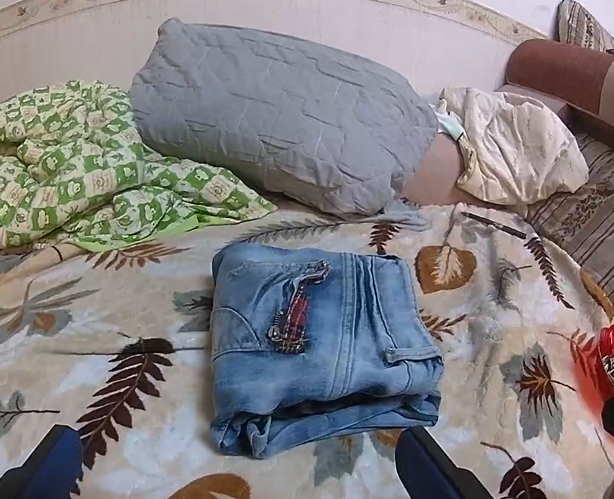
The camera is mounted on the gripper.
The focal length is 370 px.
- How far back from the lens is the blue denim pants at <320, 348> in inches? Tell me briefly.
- I'd estimate 10.8 inches.
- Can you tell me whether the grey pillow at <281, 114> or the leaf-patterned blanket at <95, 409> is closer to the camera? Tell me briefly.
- That would be the leaf-patterned blanket.
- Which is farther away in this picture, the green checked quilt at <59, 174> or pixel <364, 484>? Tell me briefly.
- Looks like the green checked quilt at <59, 174>.
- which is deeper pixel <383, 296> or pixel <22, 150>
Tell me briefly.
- Pixel <22, 150> is farther.
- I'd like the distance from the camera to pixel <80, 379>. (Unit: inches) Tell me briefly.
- Its depth is about 10.8 inches.
